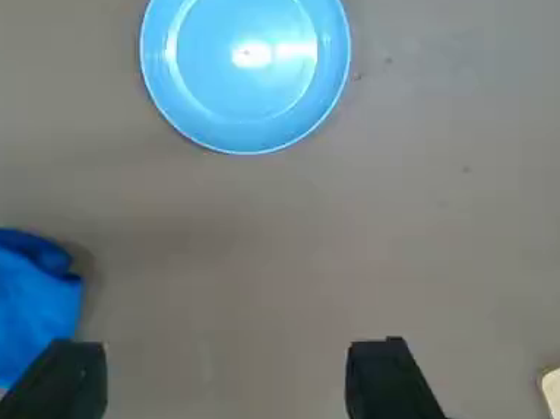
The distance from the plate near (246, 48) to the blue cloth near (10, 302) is 34 cm.
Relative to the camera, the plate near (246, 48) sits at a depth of 54 cm.
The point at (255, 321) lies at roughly 60 cm from the camera.
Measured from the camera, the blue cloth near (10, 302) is 55 cm away.
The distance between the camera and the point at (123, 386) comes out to 61 cm.
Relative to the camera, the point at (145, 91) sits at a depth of 55 cm.
